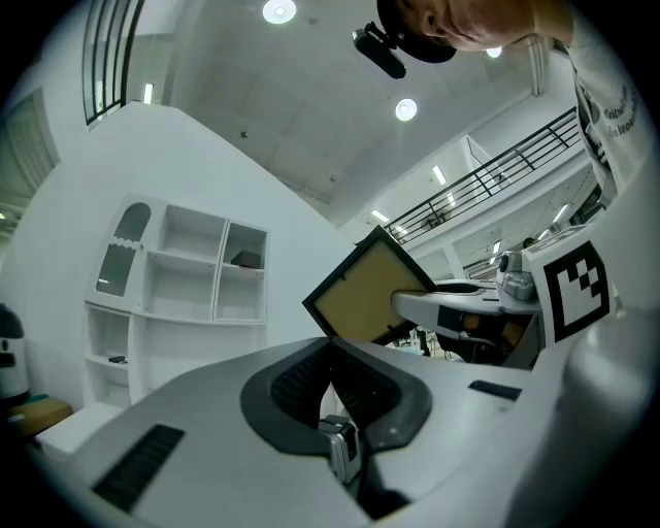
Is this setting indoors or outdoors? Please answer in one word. Indoors
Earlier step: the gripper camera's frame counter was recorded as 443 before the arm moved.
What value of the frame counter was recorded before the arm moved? 443
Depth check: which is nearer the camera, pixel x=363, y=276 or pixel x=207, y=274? Pixel x=363, y=276.
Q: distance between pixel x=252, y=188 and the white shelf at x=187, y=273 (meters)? About 1.25 m.
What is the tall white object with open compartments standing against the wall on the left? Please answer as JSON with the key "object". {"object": "shelving unit"}
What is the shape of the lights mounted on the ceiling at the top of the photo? Round
